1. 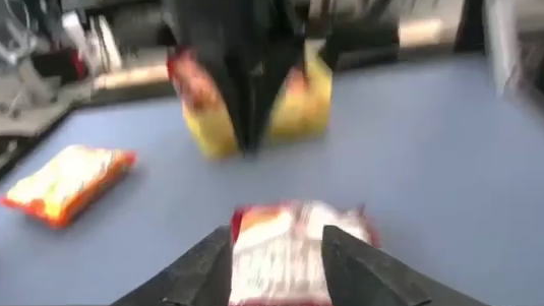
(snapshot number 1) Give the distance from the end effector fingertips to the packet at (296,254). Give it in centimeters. Around 13.1 centimeters.
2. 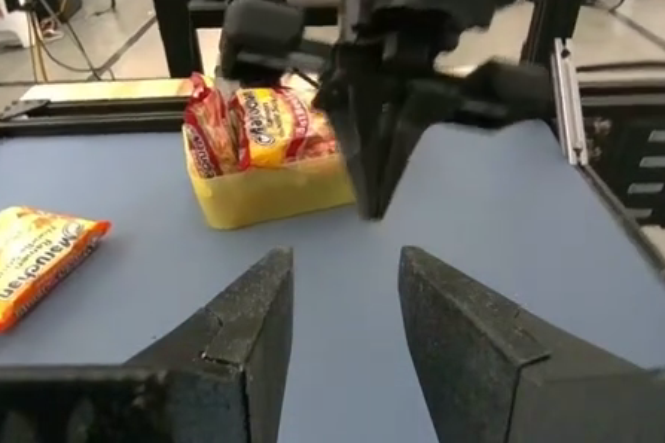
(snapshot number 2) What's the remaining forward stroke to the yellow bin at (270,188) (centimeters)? Around 33.0 centimeters.
